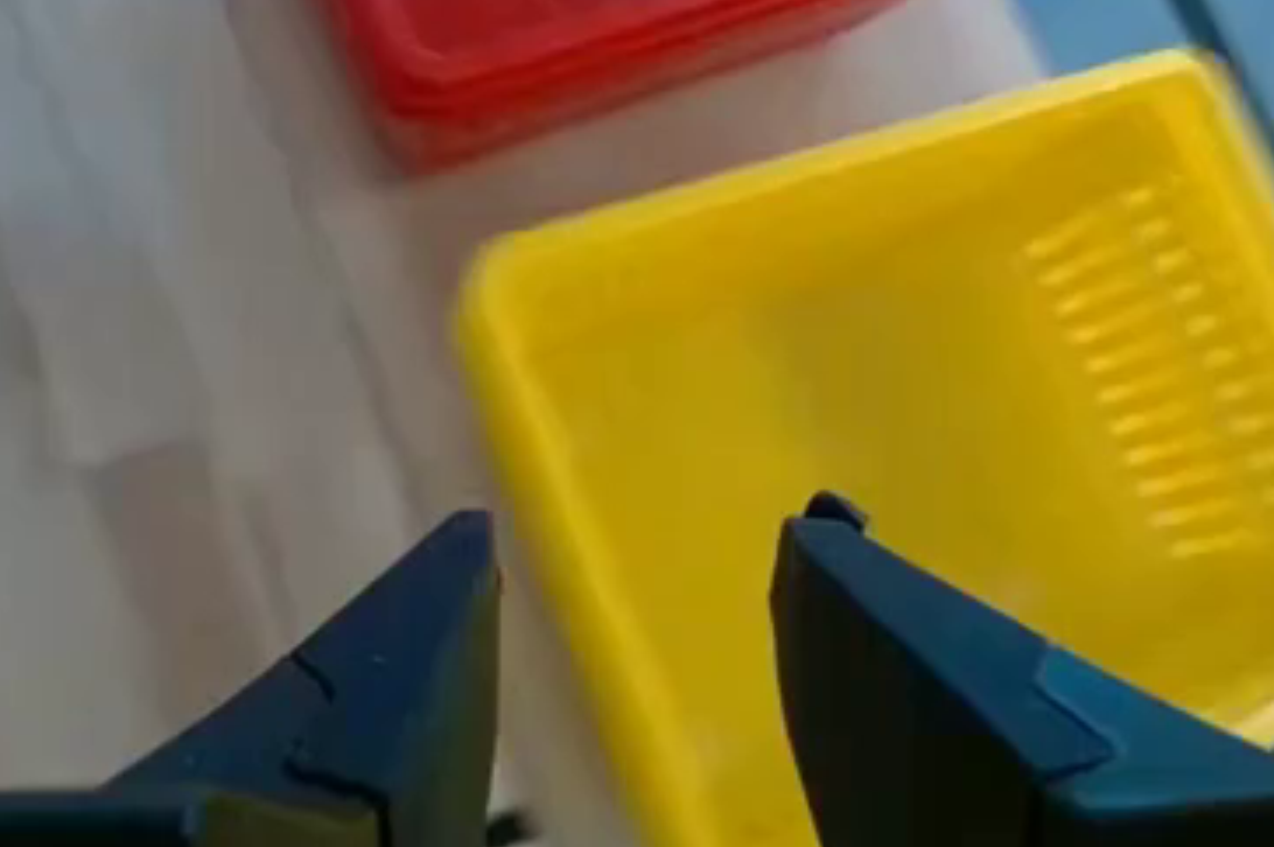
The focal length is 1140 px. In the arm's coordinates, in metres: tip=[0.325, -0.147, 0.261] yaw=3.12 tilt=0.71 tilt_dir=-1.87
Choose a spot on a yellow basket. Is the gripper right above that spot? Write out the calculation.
Yellow basket: pixel (974, 460)
Where the gripper would land: (375, 679)
Offset right in the picture ≈ 0.112 m
Offset up in the picture ≈ 0.040 m
Picture right, in the arm's axes = (cos(yaw), sin(yaw)) = (cos(3.12), sin(3.12)) = (-1.000, 0.022)
Picture up, in the arm's axes = (-sin(yaw), cos(yaw)) = (-0.022, -1.000)
Move = offset right * picture right + offset up * picture up = 0.112 * (-1.000, 0.022) + 0.040 * (-0.022, -1.000) = (-0.113, -0.038) m
Target = tip + move = (0.325, -0.147) + (-0.113, -0.038) = (0.212, -0.185) m
Length of the move = sqrt((-0.113)^2 + (-0.038)^2) = 0.119 m
Lined up (within 0.02 m)? 0.119 >= 0.02, so no
